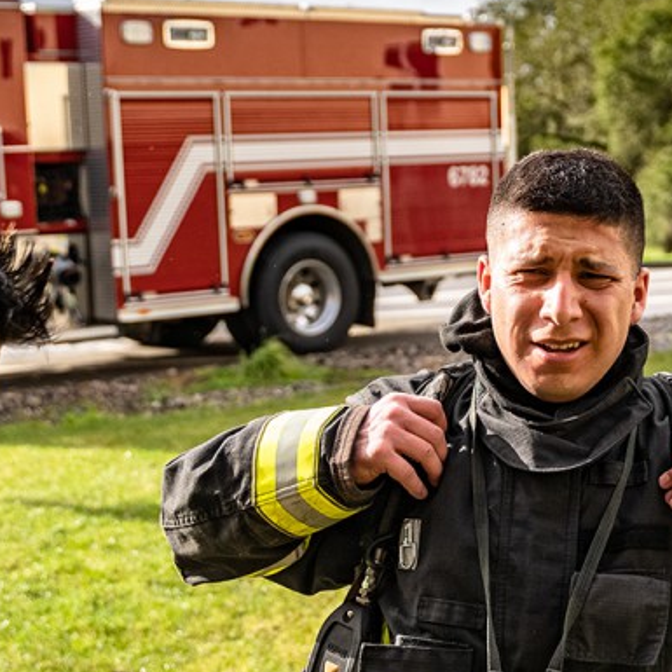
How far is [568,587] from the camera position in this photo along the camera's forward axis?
2.32 meters

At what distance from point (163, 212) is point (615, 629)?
10.3 meters

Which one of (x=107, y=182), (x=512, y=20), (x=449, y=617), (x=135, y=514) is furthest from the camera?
(x=512, y=20)

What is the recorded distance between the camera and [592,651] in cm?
227

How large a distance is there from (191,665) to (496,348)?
3255 millimetres

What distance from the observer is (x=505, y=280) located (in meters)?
2.51

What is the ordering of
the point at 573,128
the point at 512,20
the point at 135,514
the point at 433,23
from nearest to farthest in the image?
the point at 135,514, the point at 433,23, the point at 573,128, the point at 512,20

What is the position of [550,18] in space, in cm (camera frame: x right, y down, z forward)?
(756, -1120, 5464)

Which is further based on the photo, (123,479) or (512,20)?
(512,20)

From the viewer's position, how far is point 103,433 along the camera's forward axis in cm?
968

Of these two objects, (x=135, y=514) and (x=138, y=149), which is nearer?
(x=135, y=514)

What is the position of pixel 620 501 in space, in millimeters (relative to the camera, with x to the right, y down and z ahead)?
(437, 255, 2339)

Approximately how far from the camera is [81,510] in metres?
7.54

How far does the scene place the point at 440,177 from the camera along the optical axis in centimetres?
1431

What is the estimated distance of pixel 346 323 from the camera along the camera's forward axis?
13.5 meters

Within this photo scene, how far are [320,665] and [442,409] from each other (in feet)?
1.51

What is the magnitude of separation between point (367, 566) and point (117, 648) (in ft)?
11.2

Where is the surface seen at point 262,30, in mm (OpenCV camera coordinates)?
(-625, -2581, 12962)

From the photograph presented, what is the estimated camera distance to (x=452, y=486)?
2406mm

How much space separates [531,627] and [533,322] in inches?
19.0

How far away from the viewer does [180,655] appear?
5.55m

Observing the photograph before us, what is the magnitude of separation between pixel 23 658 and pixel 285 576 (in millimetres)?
3164
